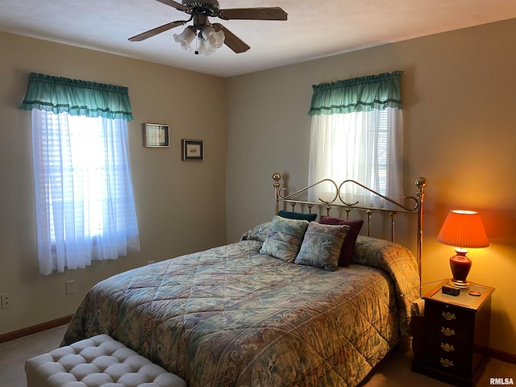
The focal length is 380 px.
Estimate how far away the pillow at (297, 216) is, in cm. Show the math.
Edge pixels: (277, 214), (316, 218)
True size ≈ 37.1 cm
Apparent size = √((316 − 277)² + (218 − 214)²) = 39 px
Distance from the camera = focal length × true size / apparent size = 380 × 37.1 / 39 = 361.5 cm
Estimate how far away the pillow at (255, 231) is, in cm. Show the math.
Edge pixels: (239, 241), (270, 221)
True size ≈ 35.8 cm
Apparent size = √((270 − 239)² + (241 − 221)²) = 37 px
Distance from the camera = focal length × true size / apparent size = 380 × 35.8 / 37 = 367.7 cm
